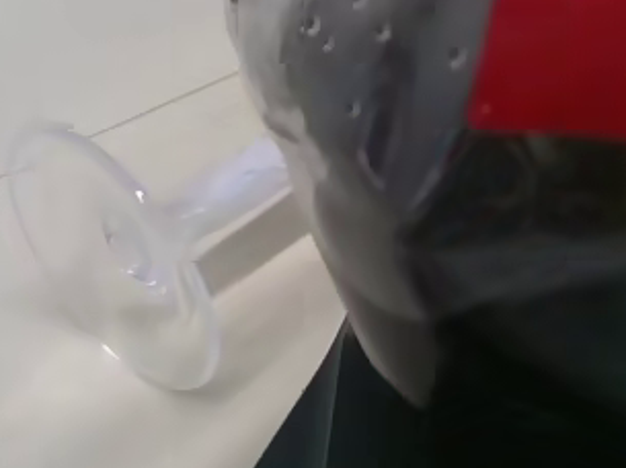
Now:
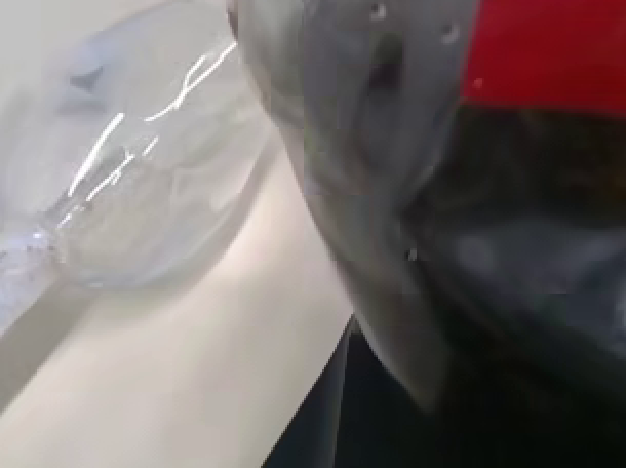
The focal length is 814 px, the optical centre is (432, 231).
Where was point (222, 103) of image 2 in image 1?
hidden
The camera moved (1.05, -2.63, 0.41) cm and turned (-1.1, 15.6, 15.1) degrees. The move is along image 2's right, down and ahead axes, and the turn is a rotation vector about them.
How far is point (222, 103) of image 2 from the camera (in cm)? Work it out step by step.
Same point in image 1: hidden, so can't triangulate
Estimated depth: about 25.4 cm
